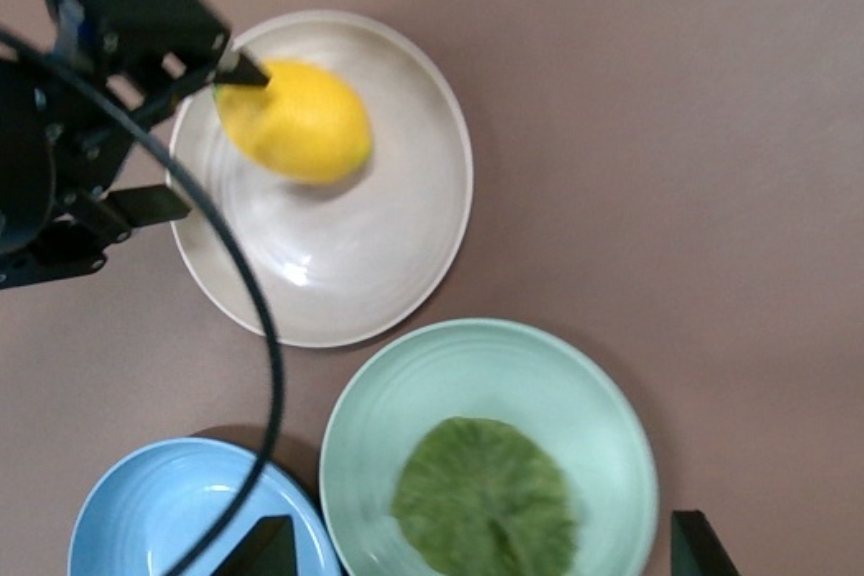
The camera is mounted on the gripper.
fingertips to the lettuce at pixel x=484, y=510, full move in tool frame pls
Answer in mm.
left: 13 mm, then down: 92 mm, then forward: 196 mm
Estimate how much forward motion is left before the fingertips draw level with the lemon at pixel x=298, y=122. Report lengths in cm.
18.7 cm
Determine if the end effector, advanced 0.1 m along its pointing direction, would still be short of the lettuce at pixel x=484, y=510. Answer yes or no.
yes
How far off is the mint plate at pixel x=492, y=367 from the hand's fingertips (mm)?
209 mm
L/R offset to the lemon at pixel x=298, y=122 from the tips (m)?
left: 0.109 m
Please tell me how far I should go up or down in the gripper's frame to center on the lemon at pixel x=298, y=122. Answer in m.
up: 0.127 m
